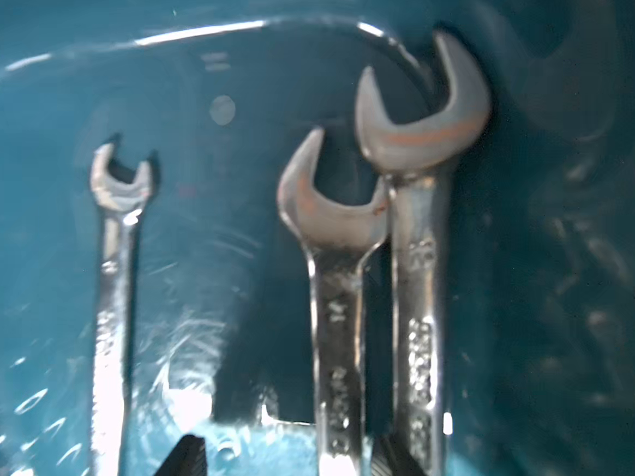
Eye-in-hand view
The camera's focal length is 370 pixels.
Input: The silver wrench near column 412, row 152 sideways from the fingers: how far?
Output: Should be 1.1 in to the right.
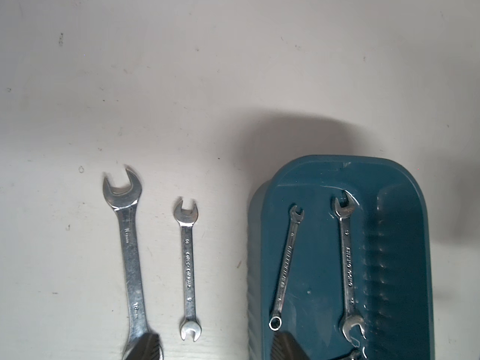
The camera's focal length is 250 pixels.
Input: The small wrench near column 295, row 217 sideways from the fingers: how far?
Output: Should be 3.2 in to the right.
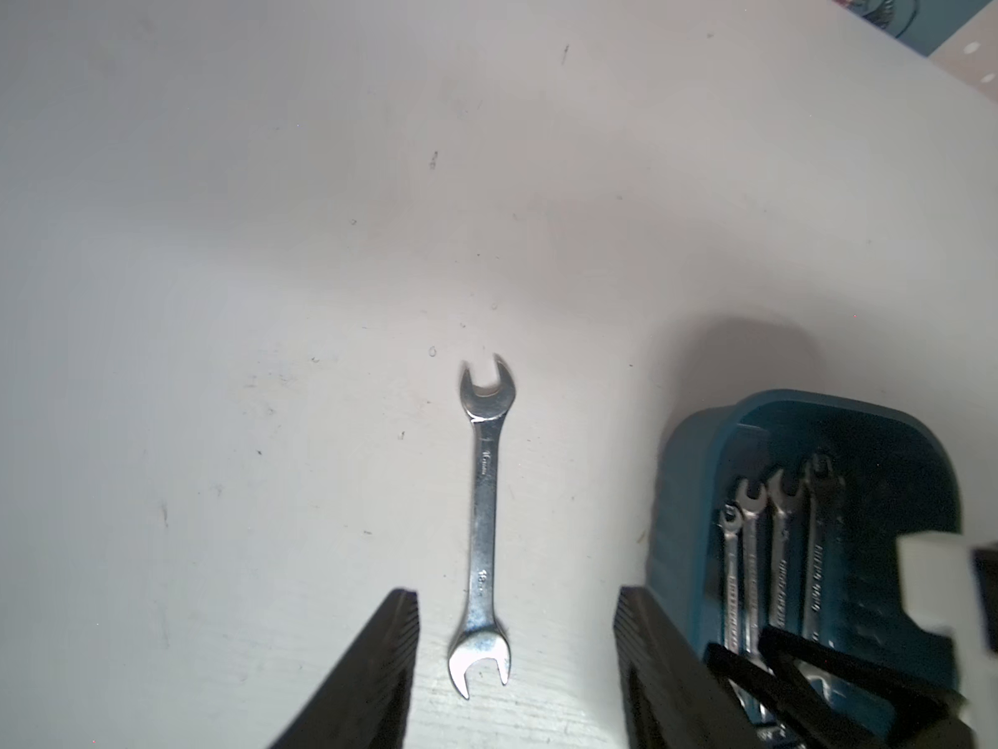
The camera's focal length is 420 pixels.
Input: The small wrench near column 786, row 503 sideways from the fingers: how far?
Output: Should be 7.0 in to the right.
